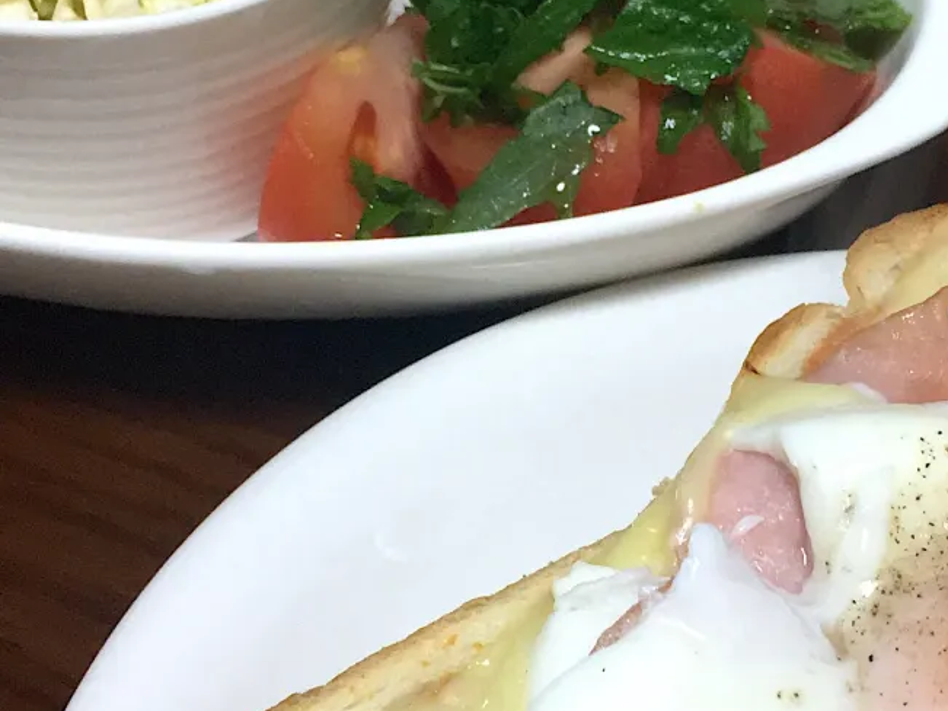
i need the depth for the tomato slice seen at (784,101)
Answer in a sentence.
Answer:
Seen from the camera, the tomato slice seen at (784,101) lies at a depth of 30.0 centimeters.
